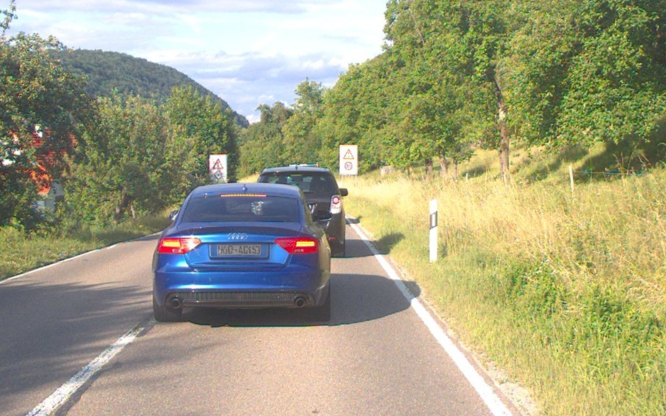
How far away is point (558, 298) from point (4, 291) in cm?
777

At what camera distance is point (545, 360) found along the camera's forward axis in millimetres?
7756

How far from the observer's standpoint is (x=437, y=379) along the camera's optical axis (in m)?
7.58

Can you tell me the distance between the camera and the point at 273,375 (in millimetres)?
7608

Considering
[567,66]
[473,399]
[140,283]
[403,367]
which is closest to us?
[473,399]

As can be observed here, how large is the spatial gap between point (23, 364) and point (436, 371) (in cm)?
334

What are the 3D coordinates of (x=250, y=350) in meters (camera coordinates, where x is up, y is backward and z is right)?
(-1.18, -8.70, -0.72)

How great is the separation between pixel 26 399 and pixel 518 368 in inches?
144

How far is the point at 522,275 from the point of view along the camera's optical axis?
11441 mm

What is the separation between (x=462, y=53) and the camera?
2952 centimetres

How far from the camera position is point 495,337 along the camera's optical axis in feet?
29.5

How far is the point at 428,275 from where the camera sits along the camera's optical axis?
14491mm

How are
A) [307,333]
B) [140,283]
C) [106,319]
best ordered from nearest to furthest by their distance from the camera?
[307,333] → [106,319] → [140,283]

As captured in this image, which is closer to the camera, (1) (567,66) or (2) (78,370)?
(2) (78,370)

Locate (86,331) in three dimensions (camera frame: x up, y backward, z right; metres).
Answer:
(-1.16, -9.86, -2.42)

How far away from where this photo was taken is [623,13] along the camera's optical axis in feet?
75.5

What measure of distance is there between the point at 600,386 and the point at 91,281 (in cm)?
936

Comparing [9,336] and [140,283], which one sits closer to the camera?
[9,336]

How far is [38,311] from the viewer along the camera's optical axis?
11.4 metres

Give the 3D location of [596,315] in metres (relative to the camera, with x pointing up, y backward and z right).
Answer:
(-0.87, -8.43, 2.23)

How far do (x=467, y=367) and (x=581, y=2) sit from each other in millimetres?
19718

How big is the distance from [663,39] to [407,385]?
75.4 ft

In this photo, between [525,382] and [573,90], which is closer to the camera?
[525,382]
